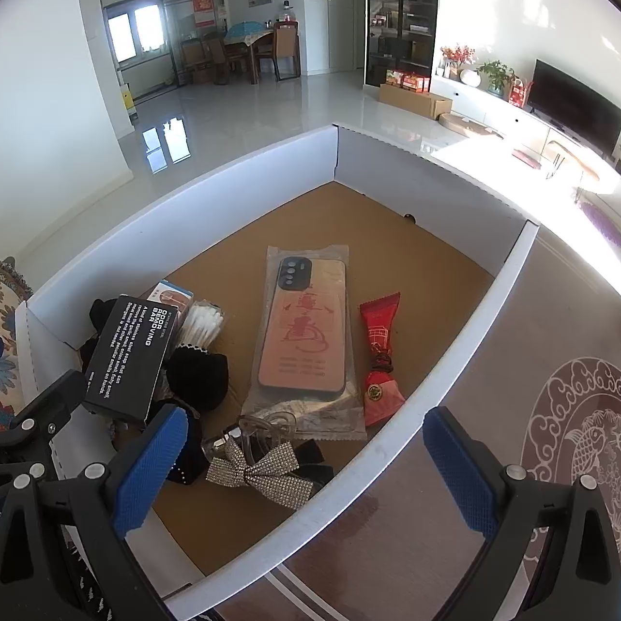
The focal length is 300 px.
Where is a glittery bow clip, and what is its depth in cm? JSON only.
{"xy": [269, 475], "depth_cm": 17.3}
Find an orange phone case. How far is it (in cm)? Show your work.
Position in the image: (304, 346)
Endpoints: (268, 321), (345, 327)
Span in pixels = sqrt((345 - 268)^2 + (327 - 321)^2) = 77 px
True span ≈ 7.1 cm
Depth = focal length * true span / span in pixels = 300 * 7.1 / 77 = 27.7 cm
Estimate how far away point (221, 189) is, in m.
0.31
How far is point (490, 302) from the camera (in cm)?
18.5
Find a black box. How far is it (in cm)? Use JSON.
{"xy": [127, 359], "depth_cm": 18.9}
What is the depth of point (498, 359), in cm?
26.8
